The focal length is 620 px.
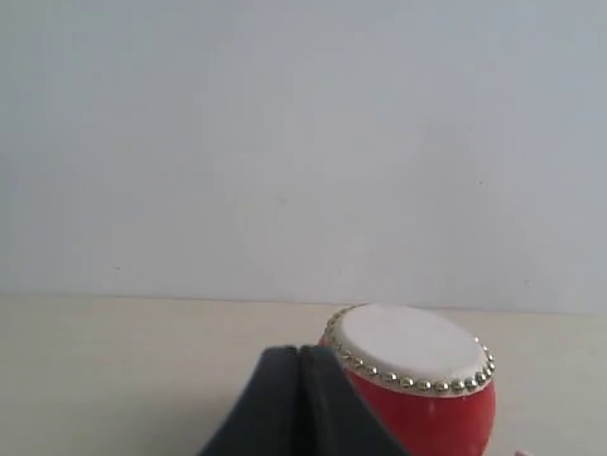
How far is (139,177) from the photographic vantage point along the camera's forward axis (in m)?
0.640

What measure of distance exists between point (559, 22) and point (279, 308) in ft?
1.427

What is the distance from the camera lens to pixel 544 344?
719mm

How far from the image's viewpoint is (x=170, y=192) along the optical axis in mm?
653

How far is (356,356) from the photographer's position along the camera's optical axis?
42.3 centimetres

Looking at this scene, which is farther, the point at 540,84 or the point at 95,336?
the point at 540,84

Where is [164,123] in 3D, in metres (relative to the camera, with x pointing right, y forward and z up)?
(-0.140, 0.626, 0.106)

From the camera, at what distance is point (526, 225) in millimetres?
758

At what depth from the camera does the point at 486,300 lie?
78.4cm

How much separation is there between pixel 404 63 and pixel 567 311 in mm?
398

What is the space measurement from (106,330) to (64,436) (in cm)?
16.4

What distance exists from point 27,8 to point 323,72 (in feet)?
0.936

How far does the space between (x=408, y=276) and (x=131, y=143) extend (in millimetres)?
354

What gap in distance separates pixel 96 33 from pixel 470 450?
480 millimetres

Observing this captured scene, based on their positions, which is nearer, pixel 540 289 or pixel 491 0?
pixel 491 0

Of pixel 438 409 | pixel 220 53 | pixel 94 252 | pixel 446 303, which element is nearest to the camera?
pixel 438 409

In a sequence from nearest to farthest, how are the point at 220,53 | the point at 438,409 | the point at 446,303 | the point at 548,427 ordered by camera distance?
the point at 438,409
the point at 548,427
the point at 220,53
the point at 446,303

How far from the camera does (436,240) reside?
740 millimetres

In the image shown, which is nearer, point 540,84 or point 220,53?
point 220,53

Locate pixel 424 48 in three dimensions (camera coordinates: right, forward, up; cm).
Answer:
(12.7, 65.4, 18.8)

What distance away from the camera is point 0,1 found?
21.98 inches

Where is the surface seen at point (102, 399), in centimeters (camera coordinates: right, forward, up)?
(-16.4, 50.6, -14.0)

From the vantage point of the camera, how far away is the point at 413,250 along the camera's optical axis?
73.8 centimetres
